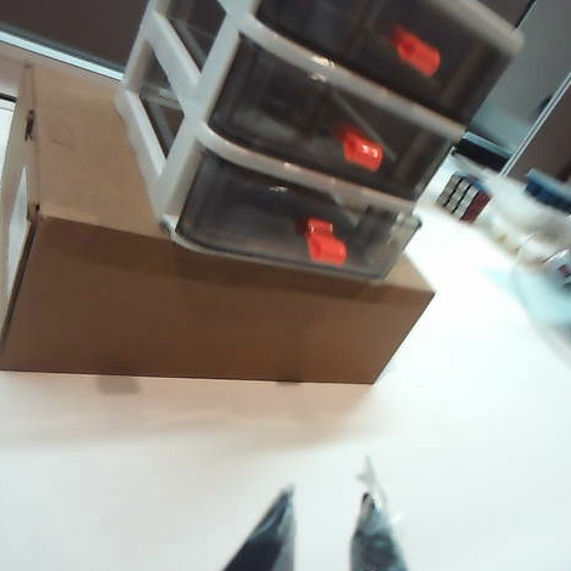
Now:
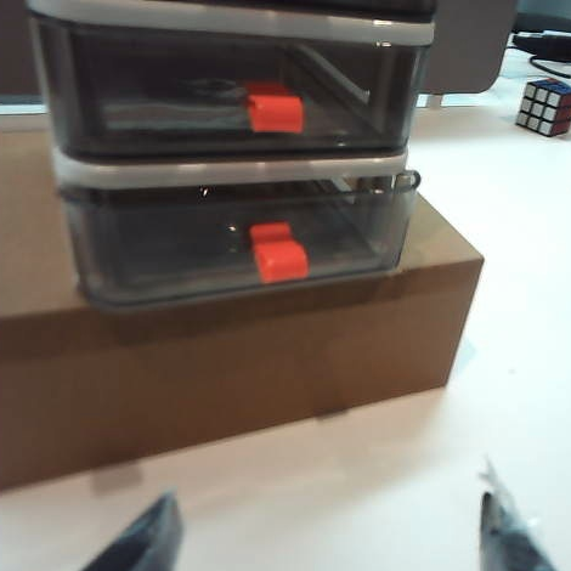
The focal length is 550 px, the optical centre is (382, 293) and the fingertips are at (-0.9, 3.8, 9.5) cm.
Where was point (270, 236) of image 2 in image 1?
[321, 230]
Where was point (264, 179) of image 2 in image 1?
[330, 190]
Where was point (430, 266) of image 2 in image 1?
[400, 287]
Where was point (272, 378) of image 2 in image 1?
[261, 338]
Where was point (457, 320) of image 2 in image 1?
[401, 334]
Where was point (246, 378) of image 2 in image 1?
[244, 332]
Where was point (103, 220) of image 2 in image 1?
[219, 183]
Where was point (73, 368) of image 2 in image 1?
[135, 284]
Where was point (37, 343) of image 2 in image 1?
[121, 255]
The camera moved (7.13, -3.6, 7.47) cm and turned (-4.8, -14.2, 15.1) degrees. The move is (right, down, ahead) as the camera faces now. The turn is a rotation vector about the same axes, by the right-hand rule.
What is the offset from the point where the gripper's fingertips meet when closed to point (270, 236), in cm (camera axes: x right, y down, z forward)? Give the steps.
Same point in image 1: (321, 230)
Lens distortion: small
With the camera's turn undone = (321, 230) rotated by (4.8, 14.2, -15.1) degrees = (436, 183)
Parallax in x = 436 - 270 = 166 px
Pixels from centre = 436 - 382 = 54 px
Depth = (focal length * move right - pixels from centre * move ahead) / parallax = (550 * 7.13 - 54 * 7.47) / 166 = (3921.5 - 403.38) / 166 = 3518.12 / 166 = 21.2 cm
Right of the camera = (x - centre x) * depth / focal length = (270 - 382) * 21.2 / 550 = -4.3 cm
Down from the camera = (y - centre y) * depth / focal length = (236 - 293) * 21.2 / 550 = -2.2 cm
From the fingertips = (right, down, depth) - fingertips = (-4.3, -2.2, 21.2) - (-0.9, 3.8, 9.5) = (-3.4, -6.0, 11.7) cm
Between the fingers? no
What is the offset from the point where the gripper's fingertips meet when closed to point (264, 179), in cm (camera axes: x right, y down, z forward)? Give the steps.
Same point in image 1: (330, 190)
Lens distortion: small
With the camera's turn undone = (330, 190) rotated by (4.8, 14.2, -15.1) degrees = (434, 141)
Parallax in x = 434 - 264 = 170 px
Pixels from centre = 434 - 382 = 52 px
Depth = (focal length * move right - pixels from centre * move ahead) / parallax = (550 * 7.13 - 52 * 7.47) / 170 = (3921.5 - 388.44) / 170 = 3533.06 / 170 = 20.8 cm
Right of the camera = (x - centre x) * depth / focal length = (264 - 382) * 20.8 / 550 = -4.5 cm
Down from the camera = (y - centre y) * depth / focal length = (179 - 293) * 20.8 / 550 = -4.3 cm
From the fingertips = (right, down, depth) - fingertips = (-4.5, -4.3, 20.8) - (-0.9, 3.8, 9.5) = (-3.6, -8.1, 11.3) cm
Between the fingers? no
